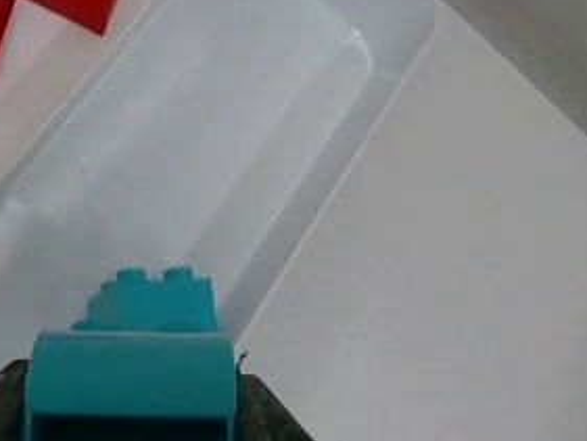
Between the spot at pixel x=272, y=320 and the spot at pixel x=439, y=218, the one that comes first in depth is the spot at pixel x=272, y=320.
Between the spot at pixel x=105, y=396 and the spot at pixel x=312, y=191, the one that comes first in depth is the spot at pixel x=105, y=396.
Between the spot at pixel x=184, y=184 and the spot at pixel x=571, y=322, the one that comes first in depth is the spot at pixel x=184, y=184.
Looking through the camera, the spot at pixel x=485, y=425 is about 33.5 centimetres away.
